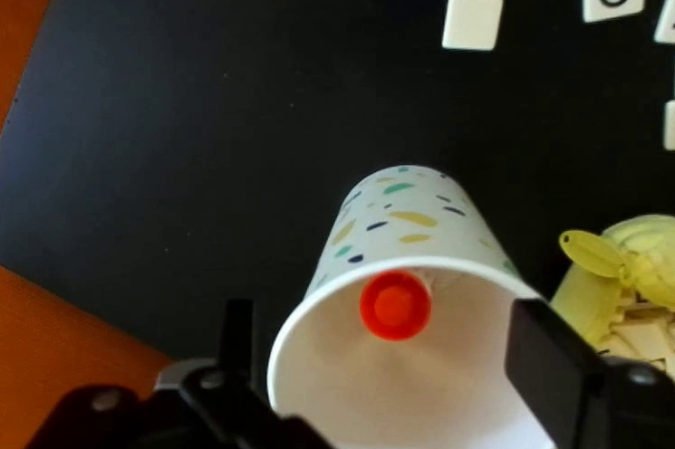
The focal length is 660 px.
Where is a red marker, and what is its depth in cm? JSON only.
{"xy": [394, 297], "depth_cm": 17.3}
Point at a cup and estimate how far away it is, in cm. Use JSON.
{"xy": [410, 401], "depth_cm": 23.8}
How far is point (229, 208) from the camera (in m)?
0.29
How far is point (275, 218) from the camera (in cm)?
29.1
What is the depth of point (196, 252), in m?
0.30
